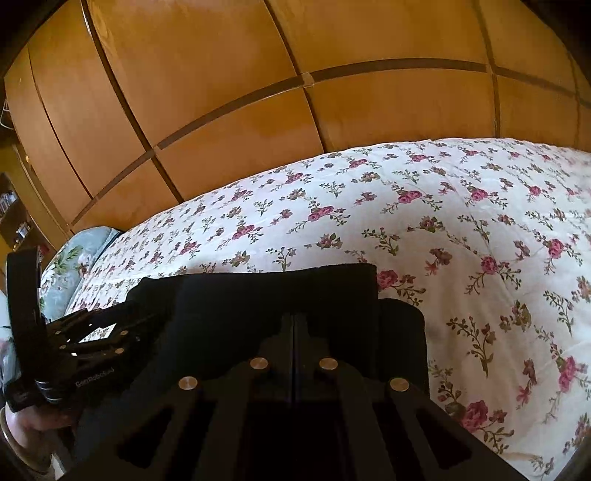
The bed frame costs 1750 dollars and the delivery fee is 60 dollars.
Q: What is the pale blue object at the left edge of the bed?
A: It looks like a pillow with a leafy pattern on it.
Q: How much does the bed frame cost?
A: The bed frame costs 1750 dollars.
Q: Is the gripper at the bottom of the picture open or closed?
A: The gripper looks closed, with its fingers together in the middle.
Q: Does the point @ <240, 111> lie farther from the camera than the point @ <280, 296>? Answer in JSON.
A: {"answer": true}
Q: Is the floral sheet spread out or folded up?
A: The floral sheet is spread out over the bed.
